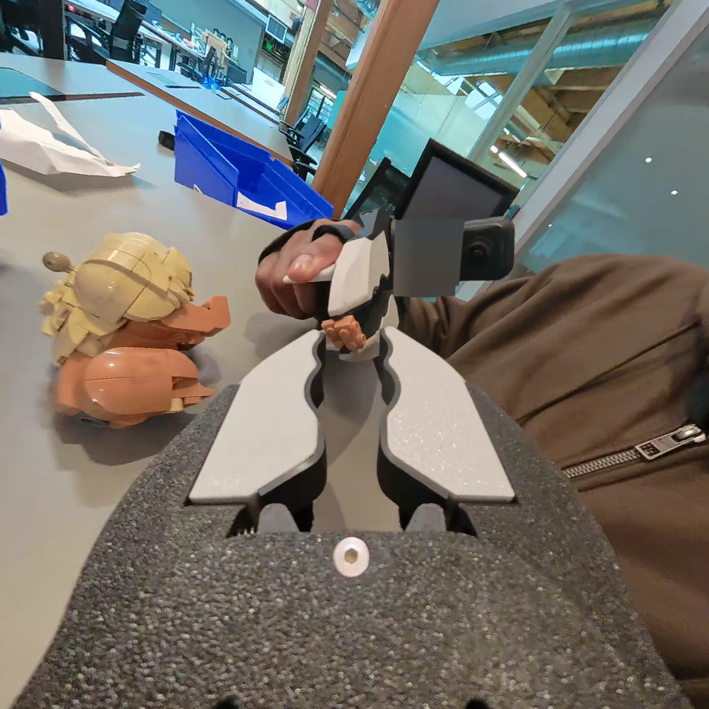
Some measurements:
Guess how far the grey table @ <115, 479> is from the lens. 140 mm
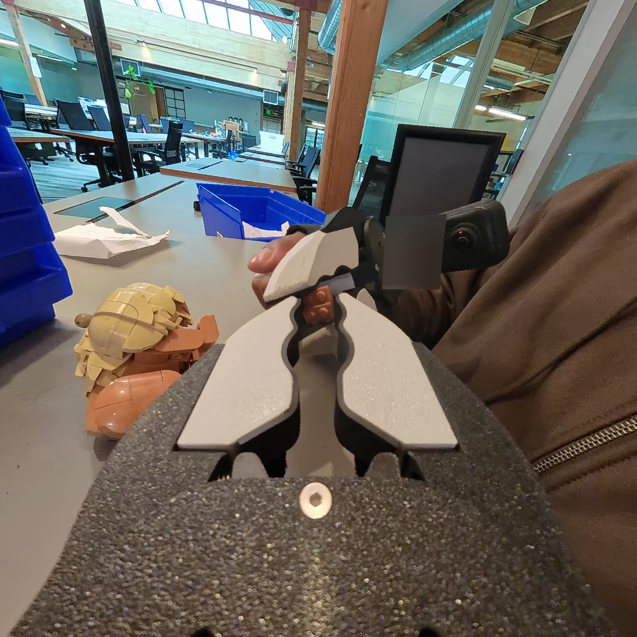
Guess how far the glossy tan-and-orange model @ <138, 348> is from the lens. 161 mm
